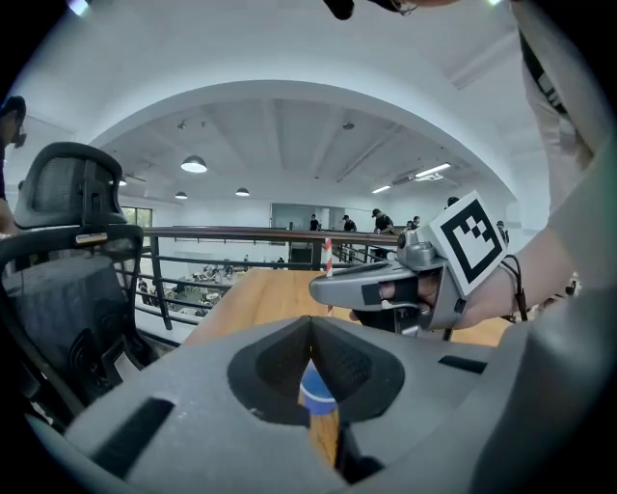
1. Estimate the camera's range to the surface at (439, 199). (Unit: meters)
4.227 meters
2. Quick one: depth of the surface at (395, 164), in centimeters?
422.7 centimeters
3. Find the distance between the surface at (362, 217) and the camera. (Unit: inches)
256.2 inches
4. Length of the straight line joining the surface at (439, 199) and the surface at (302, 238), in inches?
242.5 inches
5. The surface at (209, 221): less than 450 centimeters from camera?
Nope
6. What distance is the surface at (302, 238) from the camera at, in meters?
0.967 meters
